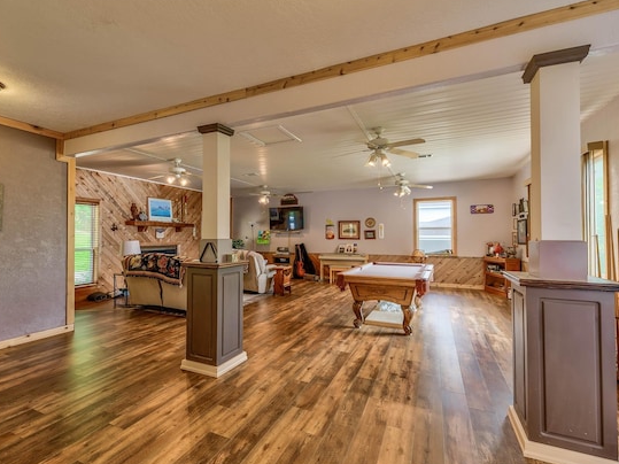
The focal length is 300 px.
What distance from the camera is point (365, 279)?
4.09 metres

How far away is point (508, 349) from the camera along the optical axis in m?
3.60

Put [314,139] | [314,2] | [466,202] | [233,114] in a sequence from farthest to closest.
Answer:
[466,202], [314,139], [233,114], [314,2]

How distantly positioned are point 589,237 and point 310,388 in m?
3.79

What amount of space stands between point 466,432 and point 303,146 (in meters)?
3.86

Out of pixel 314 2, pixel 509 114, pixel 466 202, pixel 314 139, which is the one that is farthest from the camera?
pixel 466 202

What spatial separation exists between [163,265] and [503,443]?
485cm

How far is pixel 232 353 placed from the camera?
303 centimetres

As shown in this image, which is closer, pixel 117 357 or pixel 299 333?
pixel 117 357

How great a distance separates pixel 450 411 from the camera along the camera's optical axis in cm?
234

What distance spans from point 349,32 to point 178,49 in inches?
49.4

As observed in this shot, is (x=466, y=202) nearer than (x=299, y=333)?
No

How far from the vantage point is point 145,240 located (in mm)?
7174

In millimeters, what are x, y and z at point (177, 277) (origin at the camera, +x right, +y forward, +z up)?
(-2215, 4850, -751)

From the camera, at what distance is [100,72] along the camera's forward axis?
2.44 metres

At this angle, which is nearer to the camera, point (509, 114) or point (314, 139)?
point (509, 114)

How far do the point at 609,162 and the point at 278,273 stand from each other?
5371 millimetres

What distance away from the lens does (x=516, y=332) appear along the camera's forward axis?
219cm

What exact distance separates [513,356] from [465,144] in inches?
132

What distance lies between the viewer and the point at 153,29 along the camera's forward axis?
1915 mm

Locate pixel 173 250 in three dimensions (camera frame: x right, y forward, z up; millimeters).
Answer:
(-3705, 7894, -508)

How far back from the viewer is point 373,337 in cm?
401

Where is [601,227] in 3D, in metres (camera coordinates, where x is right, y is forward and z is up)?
(3.30, 3.56, 0.05)
